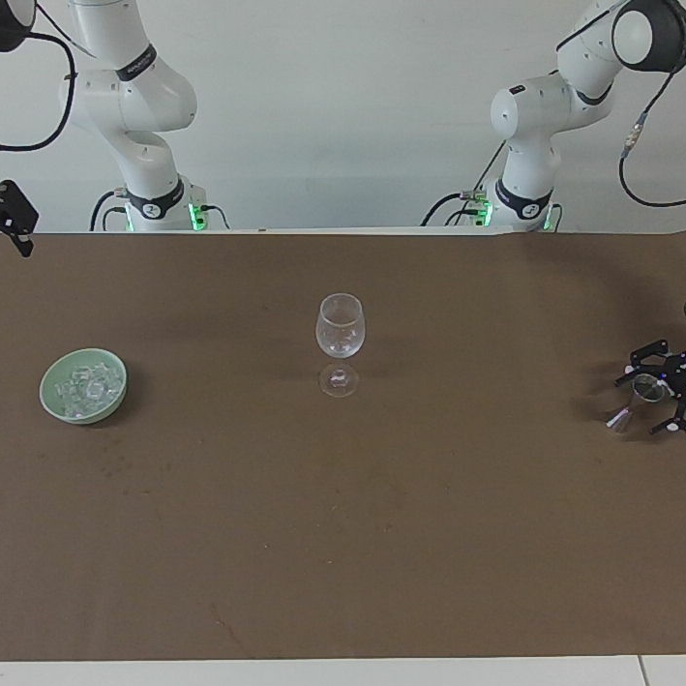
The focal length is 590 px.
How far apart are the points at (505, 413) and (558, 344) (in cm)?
18.2
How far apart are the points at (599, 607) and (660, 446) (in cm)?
29.6
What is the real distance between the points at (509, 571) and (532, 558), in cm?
4.0
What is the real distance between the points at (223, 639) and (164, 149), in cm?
92.4
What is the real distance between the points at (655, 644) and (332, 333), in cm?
62.0
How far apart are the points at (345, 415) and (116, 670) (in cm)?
48.3
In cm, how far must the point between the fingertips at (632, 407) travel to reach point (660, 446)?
8.2
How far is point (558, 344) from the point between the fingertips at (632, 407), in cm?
17.5
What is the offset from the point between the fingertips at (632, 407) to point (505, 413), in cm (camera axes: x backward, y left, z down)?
-4.5, 19.3, 1.4
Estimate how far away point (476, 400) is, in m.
1.02
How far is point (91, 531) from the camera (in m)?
0.88
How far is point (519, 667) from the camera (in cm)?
78.0
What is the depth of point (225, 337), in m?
1.09
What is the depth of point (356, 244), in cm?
123.6
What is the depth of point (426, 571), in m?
0.85
